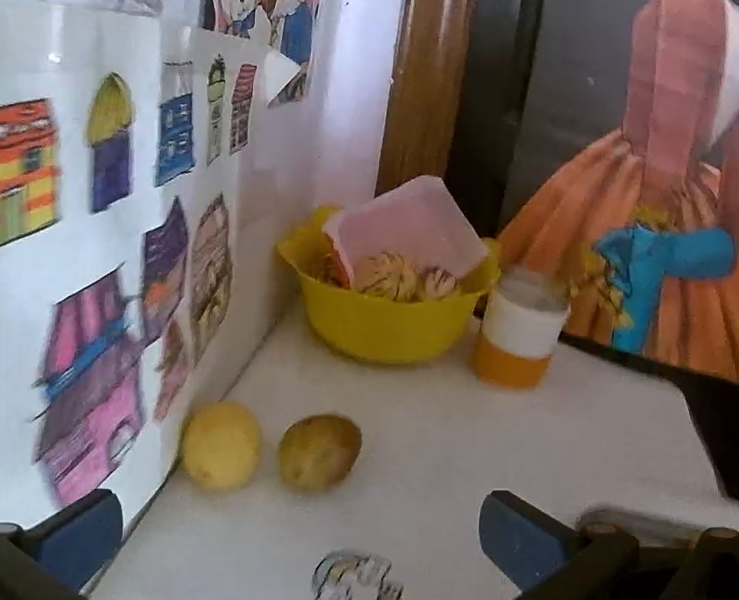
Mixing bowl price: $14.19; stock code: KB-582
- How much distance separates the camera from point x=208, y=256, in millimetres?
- Somewhere near 348 millimeters.
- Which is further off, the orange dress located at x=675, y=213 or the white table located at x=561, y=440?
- The orange dress is further.
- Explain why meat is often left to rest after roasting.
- Resting lets the juices settle back through the meat, so less is lost when it is sliced.
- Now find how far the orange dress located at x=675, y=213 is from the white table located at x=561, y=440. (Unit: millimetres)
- Roughly 498 millimeters in a straight line.
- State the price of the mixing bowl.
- $14.19
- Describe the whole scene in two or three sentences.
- A white tabletop holds a yellow bowl with a pale pink container and other items in it, a white and orange jar, and two roundish, fruit-like objects. Colourful drawings of houses cover the white panel on the left, and a large picture of a figure in an orange dress stands behind. Dark gripper fingers with blue pads show at the bottom.
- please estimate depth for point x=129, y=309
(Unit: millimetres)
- 239 millimeters.
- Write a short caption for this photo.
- Yellow bowl and produce beside colourful house drawings
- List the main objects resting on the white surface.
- Yellow bowl, white and orange jar, two roundish produce items
